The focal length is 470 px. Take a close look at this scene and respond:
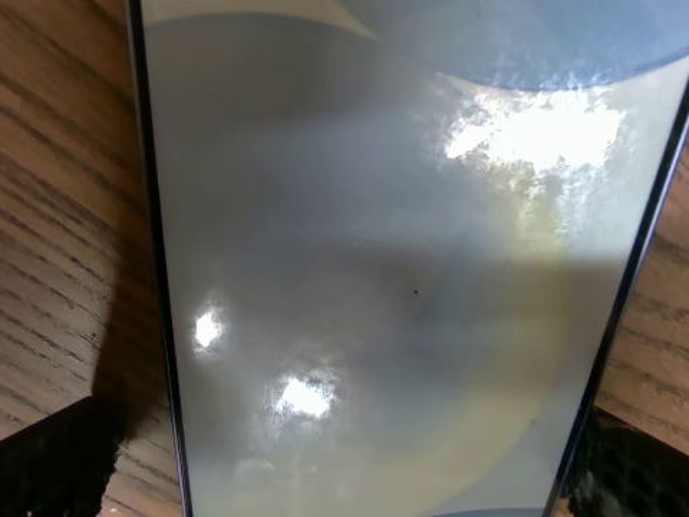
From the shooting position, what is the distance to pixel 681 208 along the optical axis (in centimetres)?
7.8

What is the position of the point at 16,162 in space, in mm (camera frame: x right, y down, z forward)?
(-54, -16, 76)

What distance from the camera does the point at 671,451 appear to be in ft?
0.233

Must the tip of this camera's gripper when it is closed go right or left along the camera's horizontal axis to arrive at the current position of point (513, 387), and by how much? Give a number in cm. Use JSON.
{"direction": "right", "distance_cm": 3.4}

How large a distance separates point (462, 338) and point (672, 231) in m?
0.040

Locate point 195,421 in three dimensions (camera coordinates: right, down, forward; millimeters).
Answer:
(-30, 33, 95)

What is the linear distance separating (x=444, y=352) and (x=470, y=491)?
37mm

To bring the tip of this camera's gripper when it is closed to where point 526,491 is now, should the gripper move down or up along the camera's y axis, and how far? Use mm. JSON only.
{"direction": "down", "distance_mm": 17}

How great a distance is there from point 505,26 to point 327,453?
0.084 metres

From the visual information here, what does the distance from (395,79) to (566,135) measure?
2.8 centimetres

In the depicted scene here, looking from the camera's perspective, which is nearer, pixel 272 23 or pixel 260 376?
pixel 272 23

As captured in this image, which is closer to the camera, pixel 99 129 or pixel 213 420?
pixel 99 129

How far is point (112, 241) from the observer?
0.081 meters

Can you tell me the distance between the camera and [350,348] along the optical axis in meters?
0.087

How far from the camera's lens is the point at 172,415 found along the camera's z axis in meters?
0.096

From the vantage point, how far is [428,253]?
0.080 m

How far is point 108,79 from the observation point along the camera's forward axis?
71mm

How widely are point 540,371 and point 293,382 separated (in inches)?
1.87

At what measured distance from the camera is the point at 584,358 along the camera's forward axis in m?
0.088

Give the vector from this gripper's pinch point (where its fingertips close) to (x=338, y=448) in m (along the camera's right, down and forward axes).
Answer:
(0.000, 0.006, 0.001)

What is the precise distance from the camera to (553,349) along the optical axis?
8.7 cm

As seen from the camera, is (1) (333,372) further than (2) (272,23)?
Yes

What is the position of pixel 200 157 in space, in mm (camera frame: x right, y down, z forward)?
(-23, -16, 74)

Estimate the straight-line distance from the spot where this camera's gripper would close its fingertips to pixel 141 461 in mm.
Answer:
46

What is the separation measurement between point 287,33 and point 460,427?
7.8cm
